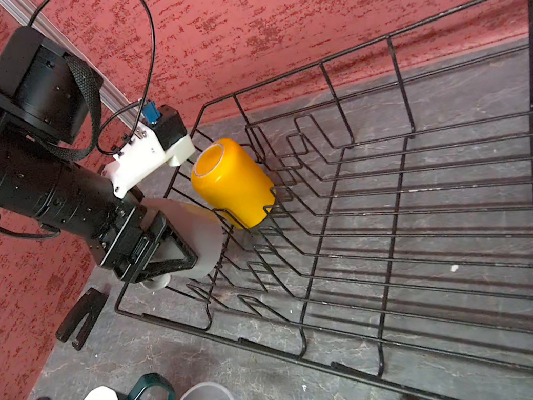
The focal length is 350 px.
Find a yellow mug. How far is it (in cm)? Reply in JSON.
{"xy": [230, 180], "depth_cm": 42.6}
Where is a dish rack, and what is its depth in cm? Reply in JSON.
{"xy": [466, 259], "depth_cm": 32.5}
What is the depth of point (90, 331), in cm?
64.3
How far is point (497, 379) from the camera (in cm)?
27.1
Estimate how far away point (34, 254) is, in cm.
73.1
